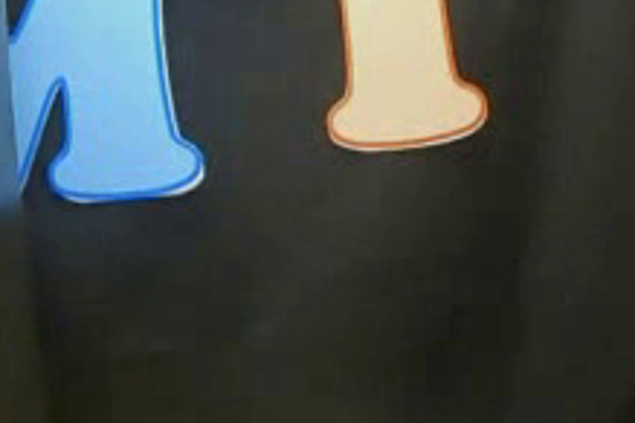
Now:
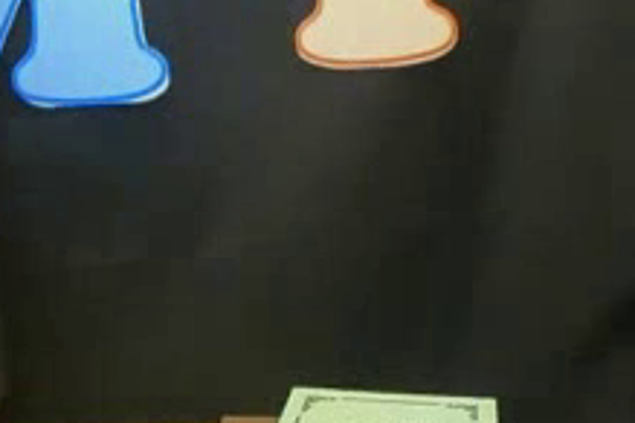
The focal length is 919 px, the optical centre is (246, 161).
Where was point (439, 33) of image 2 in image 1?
[469, 110]
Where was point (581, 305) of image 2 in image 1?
[624, 367]
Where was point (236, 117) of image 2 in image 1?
[273, 201]
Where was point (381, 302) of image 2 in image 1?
[425, 374]
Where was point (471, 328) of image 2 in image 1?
[514, 397]
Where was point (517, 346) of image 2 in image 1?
[561, 412]
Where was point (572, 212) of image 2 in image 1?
[610, 276]
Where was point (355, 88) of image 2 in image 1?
[389, 168]
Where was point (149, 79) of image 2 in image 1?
[185, 171]
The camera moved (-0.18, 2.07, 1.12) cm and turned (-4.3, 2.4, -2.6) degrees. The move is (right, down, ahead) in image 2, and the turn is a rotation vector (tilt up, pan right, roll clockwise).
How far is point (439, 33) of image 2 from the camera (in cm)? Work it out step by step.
In image 1: (469, 110)
Lens distortion: too large to triangulate
Depth ≈ 83.5 cm
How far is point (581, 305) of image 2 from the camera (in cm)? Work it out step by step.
In image 1: (624, 367)
Lens distortion: too large to triangulate
Depth ≈ 82.5 cm
